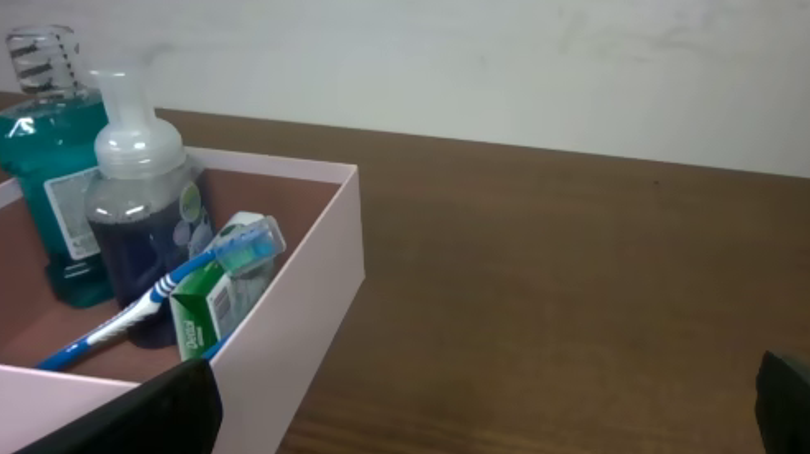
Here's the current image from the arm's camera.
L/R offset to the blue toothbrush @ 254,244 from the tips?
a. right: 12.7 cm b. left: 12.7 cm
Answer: b
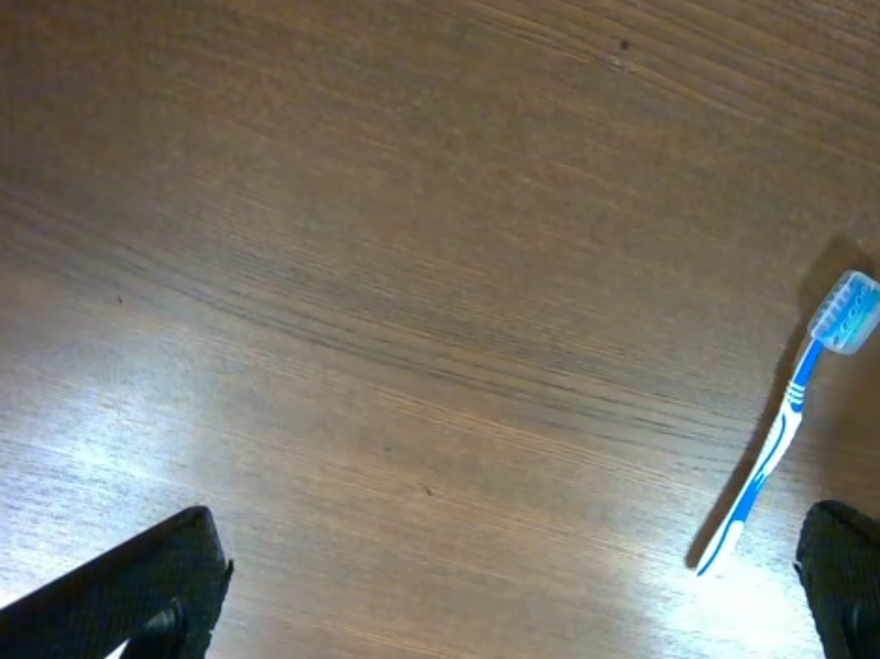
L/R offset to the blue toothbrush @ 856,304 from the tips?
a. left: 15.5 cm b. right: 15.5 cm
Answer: b
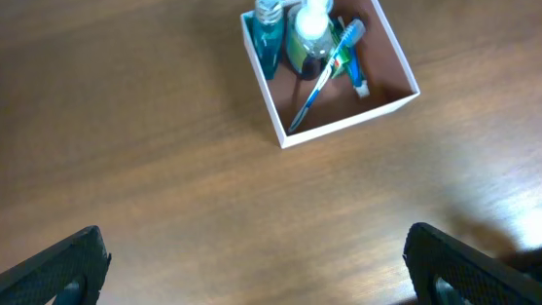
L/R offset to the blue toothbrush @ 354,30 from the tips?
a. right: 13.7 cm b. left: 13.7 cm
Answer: a
